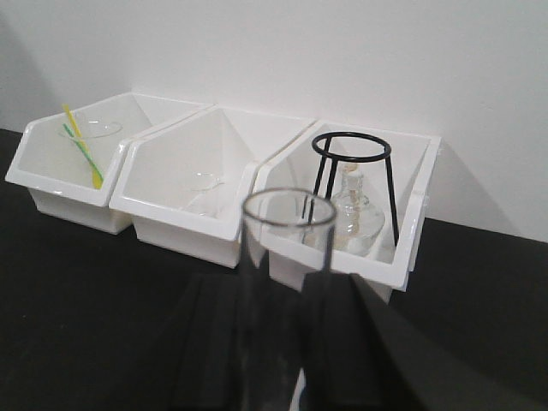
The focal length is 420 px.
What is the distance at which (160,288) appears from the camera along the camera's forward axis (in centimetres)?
42.7

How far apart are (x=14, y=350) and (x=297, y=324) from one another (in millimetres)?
354

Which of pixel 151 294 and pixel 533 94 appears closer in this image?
pixel 151 294

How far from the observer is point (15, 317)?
390 mm

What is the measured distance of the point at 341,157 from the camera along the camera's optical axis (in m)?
0.41

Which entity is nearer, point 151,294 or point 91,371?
point 91,371

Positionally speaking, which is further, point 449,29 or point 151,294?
point 449,29

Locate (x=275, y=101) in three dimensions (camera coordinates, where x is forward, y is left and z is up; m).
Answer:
(0.593, -0.001, 0.127)

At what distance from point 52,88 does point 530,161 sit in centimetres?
75.0

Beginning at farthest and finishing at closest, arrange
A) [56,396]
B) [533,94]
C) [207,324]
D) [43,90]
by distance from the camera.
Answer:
[43,90], [533,94], [56,396], [207,324]

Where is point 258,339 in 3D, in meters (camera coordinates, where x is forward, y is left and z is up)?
(0.092, 0.004, -0.032)

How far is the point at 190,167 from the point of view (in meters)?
0.57

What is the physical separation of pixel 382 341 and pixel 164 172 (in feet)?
1.54

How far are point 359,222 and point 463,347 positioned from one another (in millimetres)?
158

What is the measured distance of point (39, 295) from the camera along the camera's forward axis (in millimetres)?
417

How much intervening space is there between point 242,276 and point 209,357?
27mm

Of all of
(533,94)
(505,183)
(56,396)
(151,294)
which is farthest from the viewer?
(505,183)

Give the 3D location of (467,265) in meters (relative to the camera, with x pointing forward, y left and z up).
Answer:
(0.476, -0.215, -0.081)

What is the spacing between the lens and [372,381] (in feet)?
0.24

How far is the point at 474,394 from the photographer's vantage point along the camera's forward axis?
2.52 inches

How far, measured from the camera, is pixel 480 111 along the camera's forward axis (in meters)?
0.49

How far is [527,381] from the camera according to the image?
0.34 metres

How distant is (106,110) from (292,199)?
0.55 m
